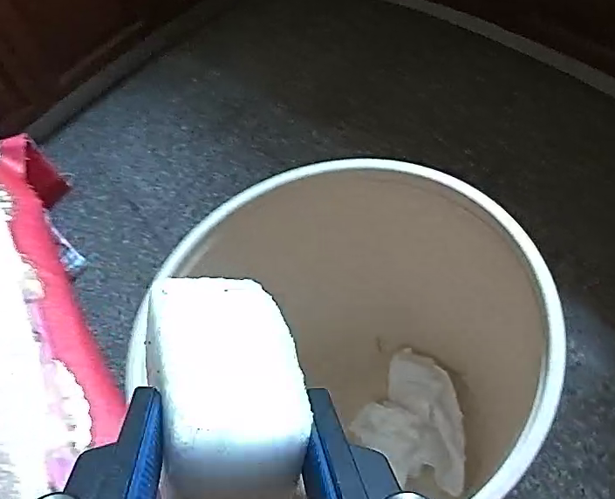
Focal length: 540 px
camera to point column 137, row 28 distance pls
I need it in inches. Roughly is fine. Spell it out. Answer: Fifty-five inches.
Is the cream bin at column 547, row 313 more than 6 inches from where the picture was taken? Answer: Yes.
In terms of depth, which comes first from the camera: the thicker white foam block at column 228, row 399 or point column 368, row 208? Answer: The thicker white foam block at column 228, row 399.
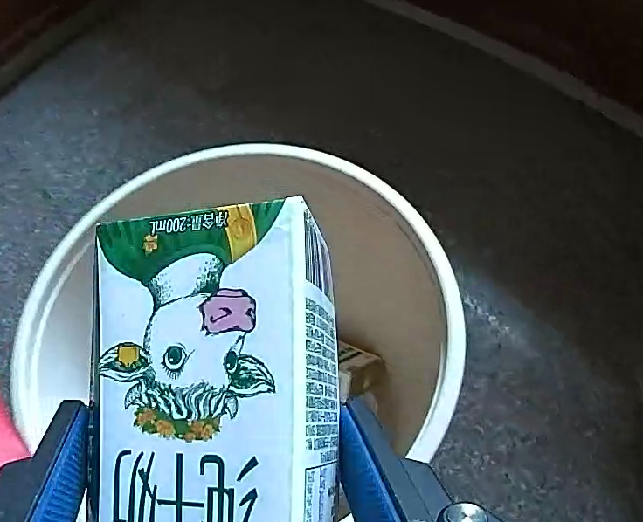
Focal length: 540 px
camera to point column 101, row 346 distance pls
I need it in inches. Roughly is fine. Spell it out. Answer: Four inches.
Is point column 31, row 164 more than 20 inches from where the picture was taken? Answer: Yes.
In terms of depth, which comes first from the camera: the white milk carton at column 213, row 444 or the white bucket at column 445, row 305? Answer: The white milk carton.
